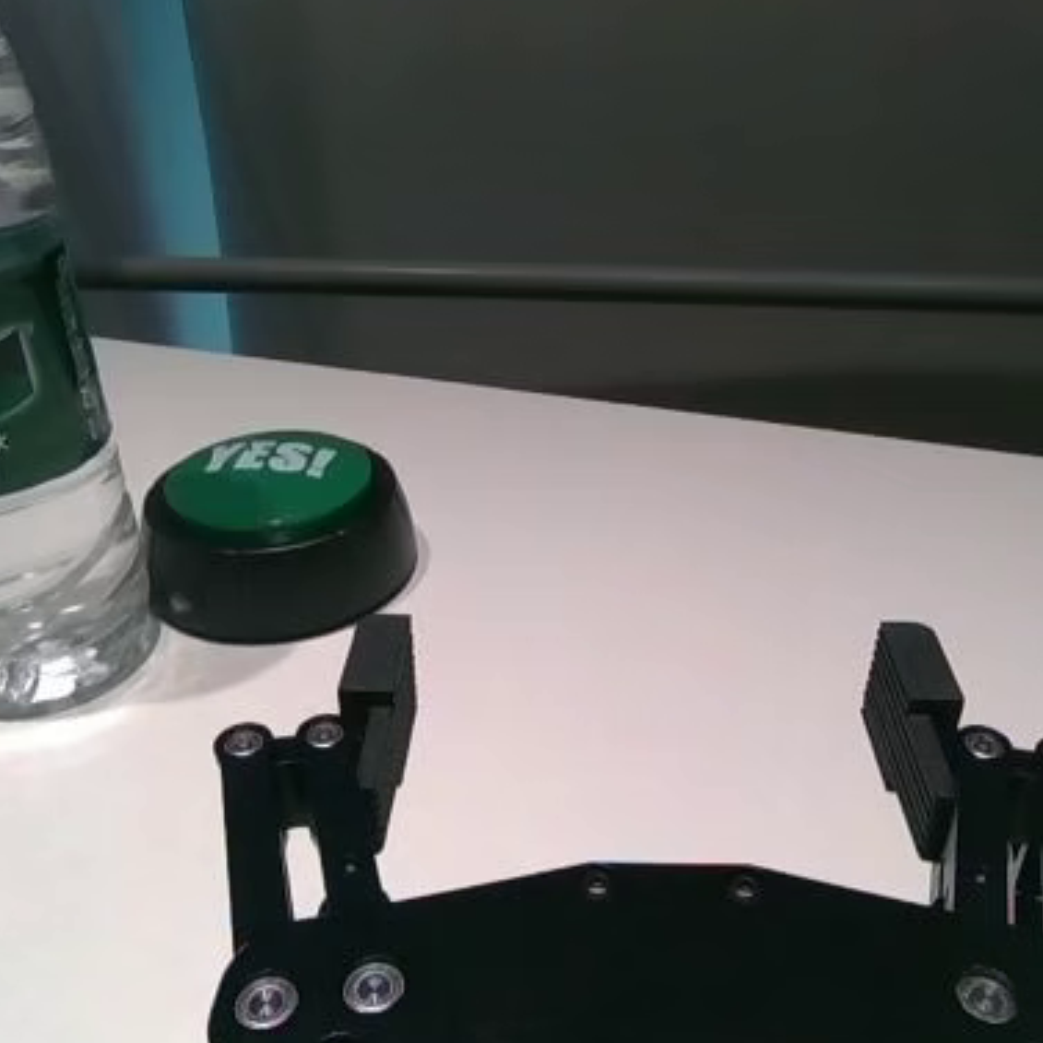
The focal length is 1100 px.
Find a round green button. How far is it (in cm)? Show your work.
Pixel: (291, 482)
Edge pixels: (176, 464), (361, 499)
Size in pixels = sqrt((361 - 176)^2 + (499 - 464)^2) = 188 px
True size: about 6.1 cm
Depth = focal length * true size / size in pixels = 1100 * 6.1 / 188 = 35.7 cm
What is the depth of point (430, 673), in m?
0.310
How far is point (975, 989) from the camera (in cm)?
10.3
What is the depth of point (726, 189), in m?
0.881
